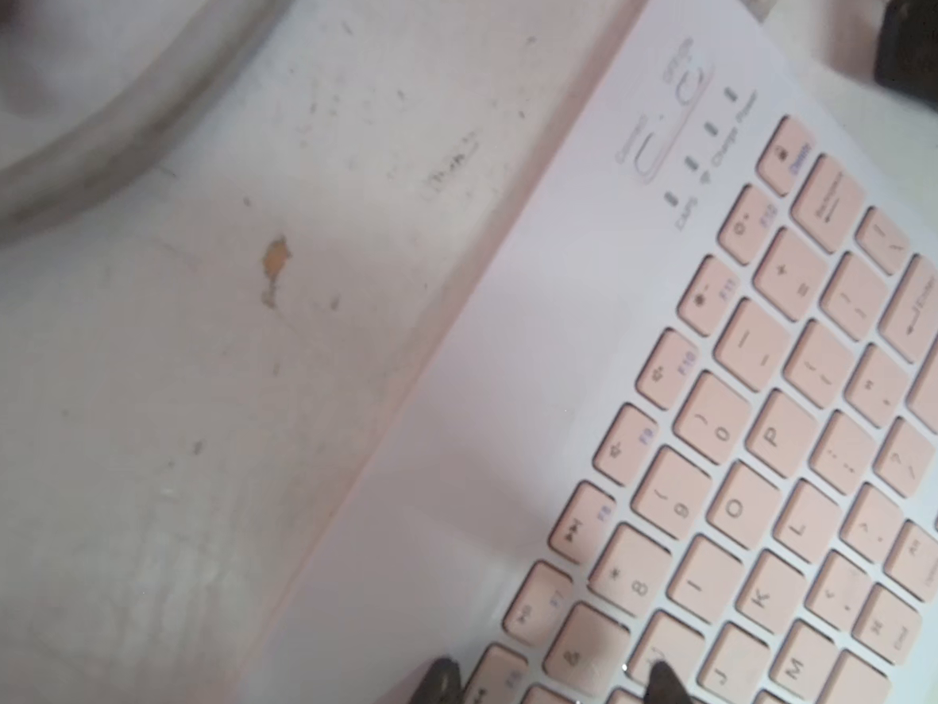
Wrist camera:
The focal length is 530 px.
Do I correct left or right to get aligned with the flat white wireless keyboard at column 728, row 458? I'm going with right.
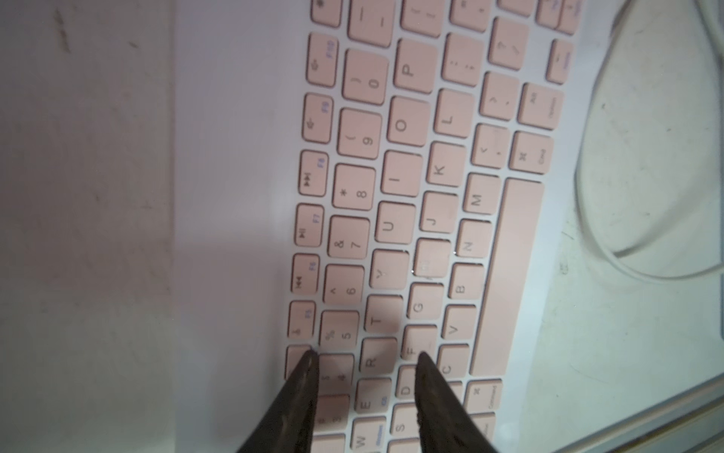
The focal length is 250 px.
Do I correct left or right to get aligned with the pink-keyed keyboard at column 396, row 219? I'm going with right.
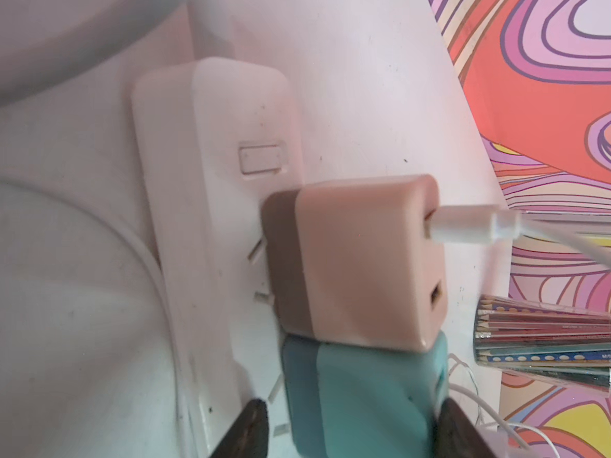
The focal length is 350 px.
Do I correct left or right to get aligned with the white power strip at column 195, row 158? I'm going with left.
